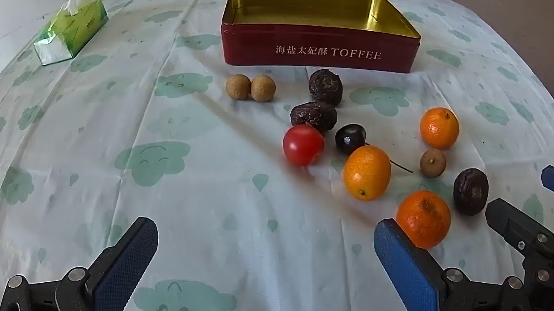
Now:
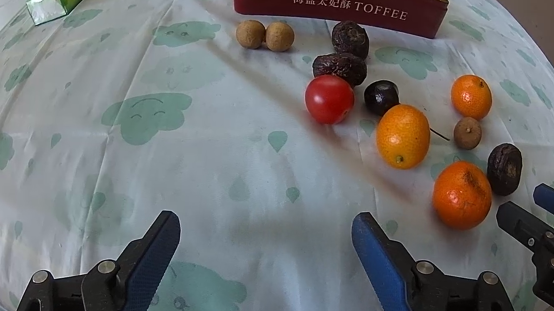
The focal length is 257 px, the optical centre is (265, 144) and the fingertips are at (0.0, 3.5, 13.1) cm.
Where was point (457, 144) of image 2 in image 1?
[423, 173]
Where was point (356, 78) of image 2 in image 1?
[326, 125]
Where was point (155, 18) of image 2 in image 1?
[155, 69]
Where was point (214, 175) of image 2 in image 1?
[210, 211]
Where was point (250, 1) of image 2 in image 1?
[237, 54]
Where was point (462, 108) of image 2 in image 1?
[430, 139]
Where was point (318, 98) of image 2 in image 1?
[293, 145]
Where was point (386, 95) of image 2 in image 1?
[353, 137]
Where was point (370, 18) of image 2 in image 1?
[346, 61]
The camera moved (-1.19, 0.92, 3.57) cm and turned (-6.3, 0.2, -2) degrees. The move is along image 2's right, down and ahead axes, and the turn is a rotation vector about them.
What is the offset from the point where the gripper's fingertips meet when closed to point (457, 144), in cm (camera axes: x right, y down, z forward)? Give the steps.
Same point in image 1: (423, 173)
Lens distortion: too large to triangulate
Depth: about 15.5 cm
Right of the camera: about 14.5 cm
Down from the camera: about -0.1 cm
From the fingertips = (right, down, depth) - fingertips = (14.5, -0.1, 15.5) - (0.0, 3.5, 13.1) = (14.5, -3.6, 2.4) cm
Between the fingers? no
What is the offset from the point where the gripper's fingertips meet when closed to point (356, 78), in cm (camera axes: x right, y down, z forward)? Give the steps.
Same point in image 1: (326, 125)
Lens distortion: too large to triangulate
Depth: about 16.3 cm
Right of the camera: about 6.2 cm
Down from the camera: about -4.5 cm
From the fingertips = (right, down, depth) - fingertips = (6.2, -4.5, 16.3) - (0.0, 3.5, 13.1) = (6.2, -8.0, 3.2) cm
Between the fingers? no
